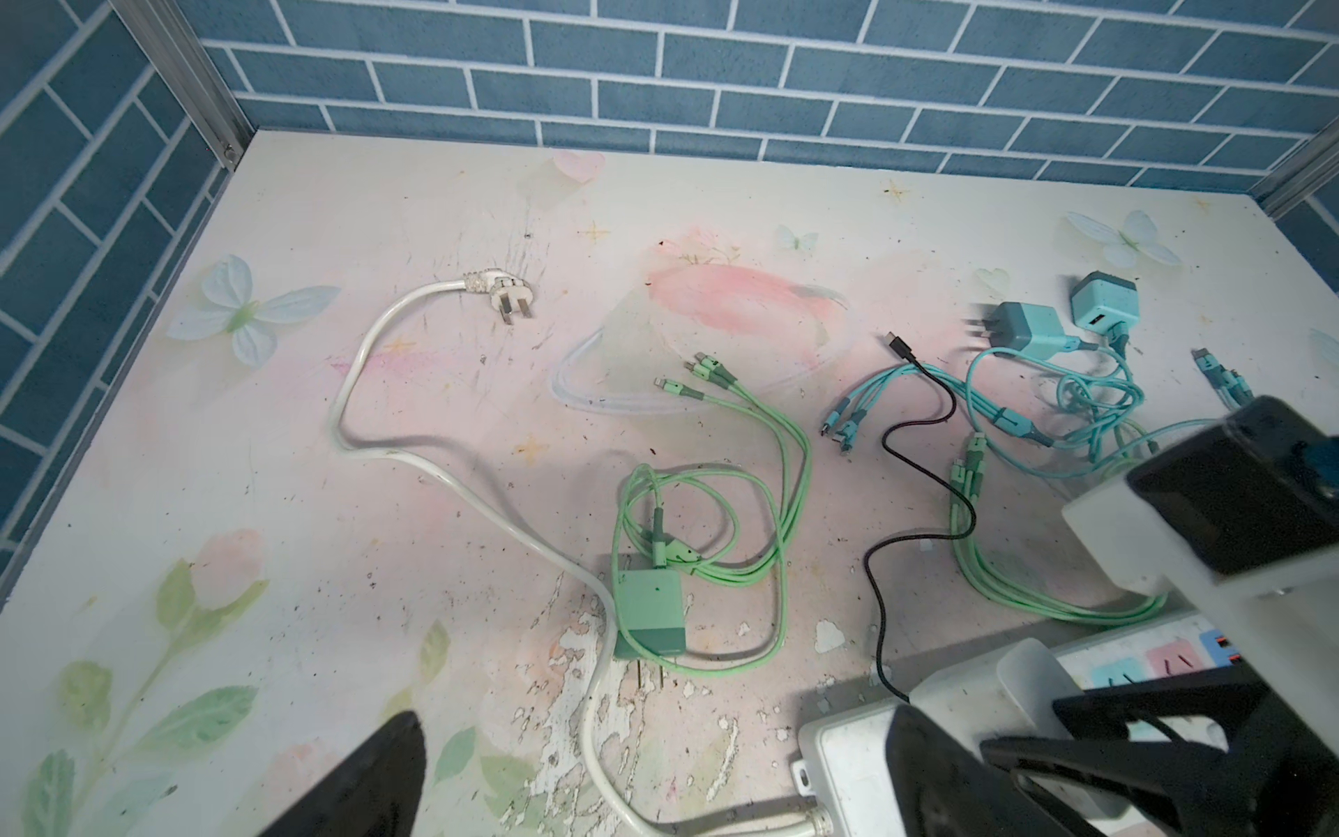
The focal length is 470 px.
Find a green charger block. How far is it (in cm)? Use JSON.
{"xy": [648, 602], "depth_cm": 27.2}
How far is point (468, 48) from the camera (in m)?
0.444
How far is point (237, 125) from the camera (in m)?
0.481
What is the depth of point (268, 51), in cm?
44.2
